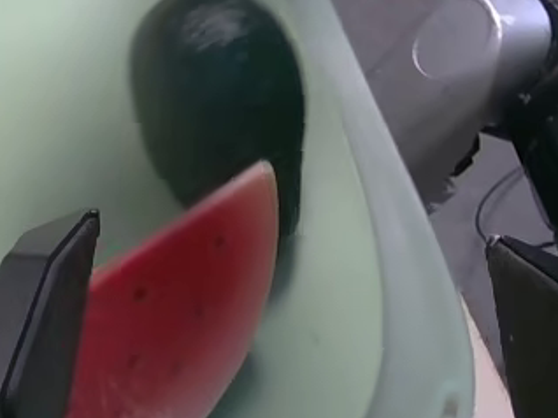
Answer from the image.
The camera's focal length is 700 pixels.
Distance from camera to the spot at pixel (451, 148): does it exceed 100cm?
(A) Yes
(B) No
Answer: B
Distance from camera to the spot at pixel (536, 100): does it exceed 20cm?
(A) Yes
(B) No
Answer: A
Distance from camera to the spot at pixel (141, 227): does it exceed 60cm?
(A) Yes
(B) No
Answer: B
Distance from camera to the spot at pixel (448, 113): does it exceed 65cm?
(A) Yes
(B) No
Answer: B
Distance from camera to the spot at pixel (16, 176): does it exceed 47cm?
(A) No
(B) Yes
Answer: A
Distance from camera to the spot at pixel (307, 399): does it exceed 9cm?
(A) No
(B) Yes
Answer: B
